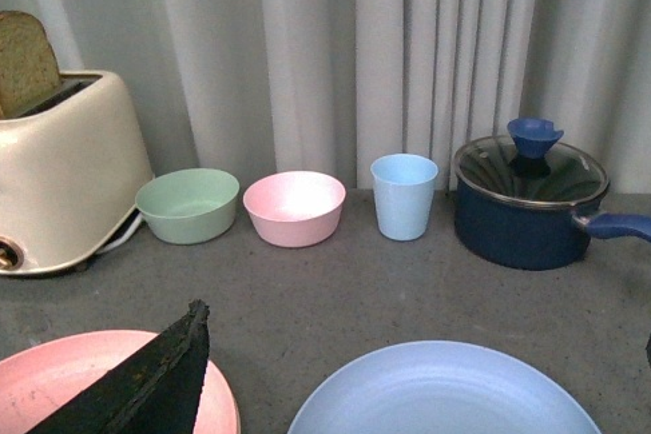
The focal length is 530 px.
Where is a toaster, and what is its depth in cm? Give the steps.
Position in the image: (50, 178)
Edges: (27, 112), (72, 266)
Size in pixels = √((72 - 27)² + (266 - 112)²) = 160 px
Physical size ≈ 15.7 cm
Depth = focal length · physical size / size in pixels = 530 · 15.7 / 160 = 52.0 cm
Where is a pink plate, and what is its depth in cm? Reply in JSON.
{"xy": [11, 395], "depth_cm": 39.4}
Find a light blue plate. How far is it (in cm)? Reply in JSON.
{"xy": [424, 431], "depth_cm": 39.3}
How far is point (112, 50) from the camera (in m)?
0.648
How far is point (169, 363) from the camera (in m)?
0.083
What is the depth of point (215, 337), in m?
0.481
